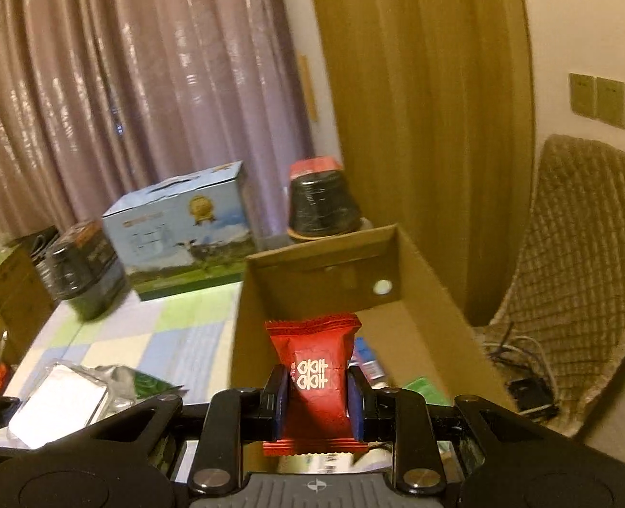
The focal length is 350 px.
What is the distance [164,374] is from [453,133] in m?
0.766

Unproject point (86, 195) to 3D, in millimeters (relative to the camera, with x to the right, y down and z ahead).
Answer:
(-1112, -316, 1508)

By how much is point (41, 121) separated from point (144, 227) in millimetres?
1377

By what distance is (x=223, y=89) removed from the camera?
4.610ft

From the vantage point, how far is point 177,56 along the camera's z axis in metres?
1.326

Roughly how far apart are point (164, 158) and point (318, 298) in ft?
4.239

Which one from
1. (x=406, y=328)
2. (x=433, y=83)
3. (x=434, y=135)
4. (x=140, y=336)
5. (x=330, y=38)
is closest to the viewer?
(x=406, y=328)

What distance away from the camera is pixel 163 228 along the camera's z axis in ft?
2.044

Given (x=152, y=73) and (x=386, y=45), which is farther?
(x=152, y=73)

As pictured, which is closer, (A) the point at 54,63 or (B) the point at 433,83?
(B) the point at 433,83

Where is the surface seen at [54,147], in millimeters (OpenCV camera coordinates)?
(-1245, -555, 1369)

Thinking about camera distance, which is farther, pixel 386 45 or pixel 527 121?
pixel 527 121

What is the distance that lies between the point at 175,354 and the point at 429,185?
25.81 inches

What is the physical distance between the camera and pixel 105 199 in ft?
5.070

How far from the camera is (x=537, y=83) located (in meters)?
0.685

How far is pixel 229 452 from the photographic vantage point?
6.3cm

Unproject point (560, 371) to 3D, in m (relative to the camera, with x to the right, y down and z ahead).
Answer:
(0.569, 0.253, 0.646)

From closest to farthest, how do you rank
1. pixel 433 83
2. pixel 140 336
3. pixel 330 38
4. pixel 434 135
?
pixel 140 336 → pixel 330 38 → pixel 433 83 → pixel 434 135

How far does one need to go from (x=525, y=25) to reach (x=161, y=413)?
98.5cm

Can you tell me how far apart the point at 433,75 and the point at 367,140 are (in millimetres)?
215

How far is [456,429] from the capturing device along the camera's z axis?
0.255ft

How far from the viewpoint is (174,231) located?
24.68 inches

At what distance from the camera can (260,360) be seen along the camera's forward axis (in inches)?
16.43
